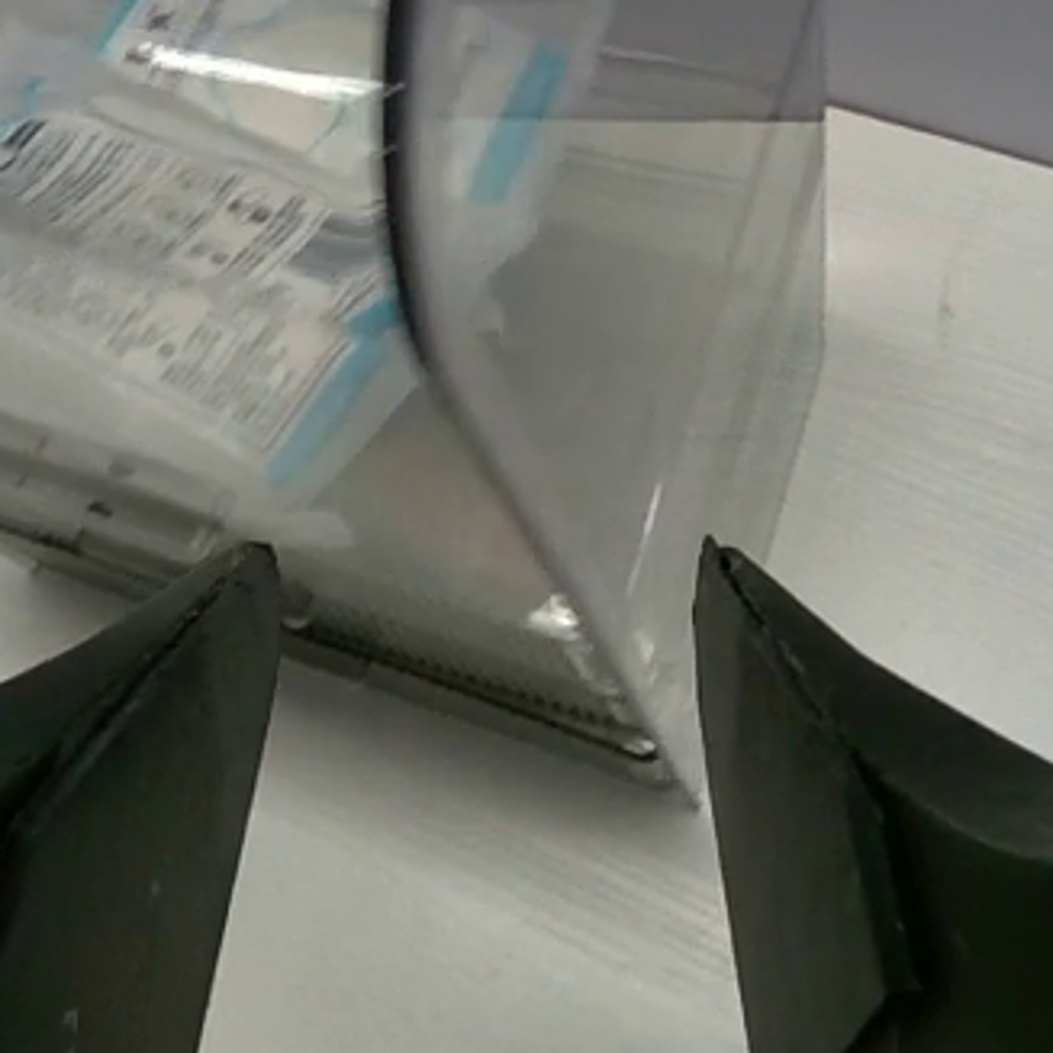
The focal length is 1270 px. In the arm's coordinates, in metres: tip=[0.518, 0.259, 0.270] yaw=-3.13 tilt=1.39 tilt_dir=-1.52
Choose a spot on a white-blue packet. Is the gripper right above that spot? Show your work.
White-blue packet: pixel (152, 201)
Going straight down, the gripper lands at: (688, 895)
Gap right in the picture ≈ -0.095 m
Gap up in the picture ≈ 0.121 m
Picture right, in the arm's axes = (cos(yaw), sin(yaw)) = (cos(-3.13), sin(-3.13)) = (-1.000, -0.012)
Picture up, in the arm's axes = (-sin(yaw), cos(yaw)) = (0.012, -1.000)
Move = gap right * picture right + gap up * picture up = -0.095 * (-1.000, -0.012) + 0.121 * (0.012, -1.000) = (0.096, -0.120) m
Goal = tip + move = (0.518, 0.259) + (0.096, -0.120) = (0.614, 0.139) m
Length of the move = sqrt(0.096^2 + (-0.120)^2) = 0.154 m
Lined up (within 0.02 m)? 0.154 >= 0.02, so no
